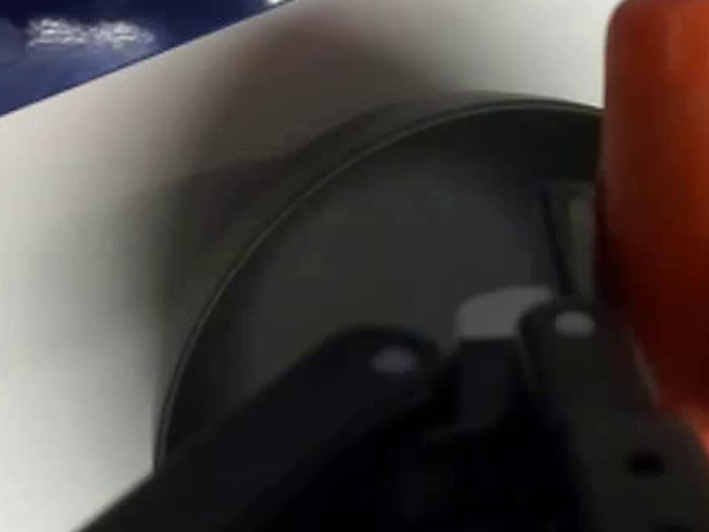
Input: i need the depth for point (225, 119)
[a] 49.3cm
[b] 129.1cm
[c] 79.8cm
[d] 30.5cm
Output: [d]
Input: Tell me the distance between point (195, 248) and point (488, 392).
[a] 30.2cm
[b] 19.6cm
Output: [b]
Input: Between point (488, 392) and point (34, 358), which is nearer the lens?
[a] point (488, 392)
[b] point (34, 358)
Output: [a]
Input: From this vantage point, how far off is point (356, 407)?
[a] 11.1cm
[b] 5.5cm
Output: [a]
